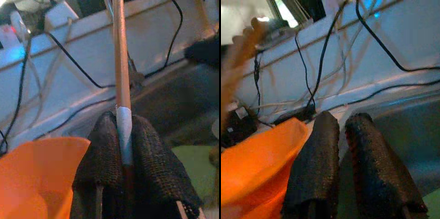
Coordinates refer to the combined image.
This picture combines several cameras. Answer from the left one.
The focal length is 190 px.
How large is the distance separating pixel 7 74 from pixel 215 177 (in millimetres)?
524

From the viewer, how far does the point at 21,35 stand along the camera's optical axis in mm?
470

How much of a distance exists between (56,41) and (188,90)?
0.399 meters

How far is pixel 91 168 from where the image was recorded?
0.200 ft

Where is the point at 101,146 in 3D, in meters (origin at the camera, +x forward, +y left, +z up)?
(0.068, 0.003, -0.014)

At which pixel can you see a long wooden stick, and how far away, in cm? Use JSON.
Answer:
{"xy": [120, 64], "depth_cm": 10.2}

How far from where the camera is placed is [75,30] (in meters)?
0.484

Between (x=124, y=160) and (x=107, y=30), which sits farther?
(x=107, y=30)

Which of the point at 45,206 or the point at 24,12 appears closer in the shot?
the point at 45,206

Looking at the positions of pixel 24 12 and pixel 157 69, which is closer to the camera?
pixel 24 12

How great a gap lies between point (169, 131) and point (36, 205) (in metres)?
0.420

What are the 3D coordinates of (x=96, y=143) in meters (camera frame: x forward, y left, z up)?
(0.071, 0.005, -0.013)

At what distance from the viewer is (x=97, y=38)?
0.532 meters

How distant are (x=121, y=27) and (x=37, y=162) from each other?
23.8 cm

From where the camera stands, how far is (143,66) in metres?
0.619

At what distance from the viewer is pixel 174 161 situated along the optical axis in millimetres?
63

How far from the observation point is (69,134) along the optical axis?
436mm

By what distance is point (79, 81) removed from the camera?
536mm
